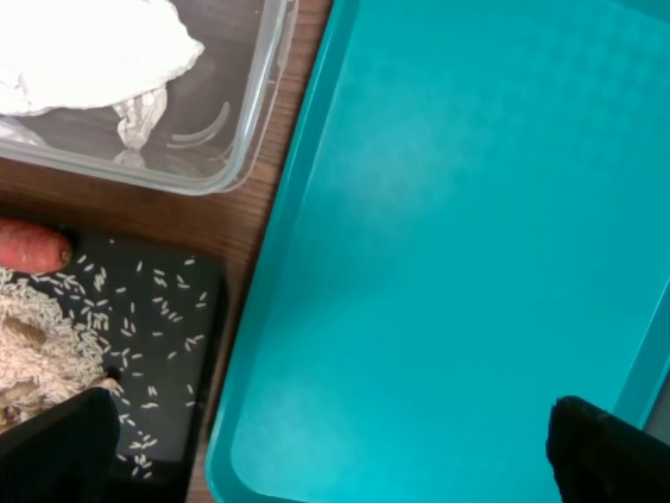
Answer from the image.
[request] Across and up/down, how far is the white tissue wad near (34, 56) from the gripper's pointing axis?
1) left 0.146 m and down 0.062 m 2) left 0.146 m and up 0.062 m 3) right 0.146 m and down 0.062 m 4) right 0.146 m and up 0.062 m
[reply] 2
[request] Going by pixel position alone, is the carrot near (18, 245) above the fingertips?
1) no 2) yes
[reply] 2
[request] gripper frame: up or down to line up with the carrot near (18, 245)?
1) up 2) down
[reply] 2
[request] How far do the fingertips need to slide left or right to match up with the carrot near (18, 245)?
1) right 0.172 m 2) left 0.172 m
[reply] 2
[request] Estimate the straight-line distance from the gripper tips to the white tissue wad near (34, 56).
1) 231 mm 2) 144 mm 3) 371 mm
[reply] 1
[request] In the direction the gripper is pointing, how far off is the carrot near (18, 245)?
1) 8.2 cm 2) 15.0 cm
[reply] 2
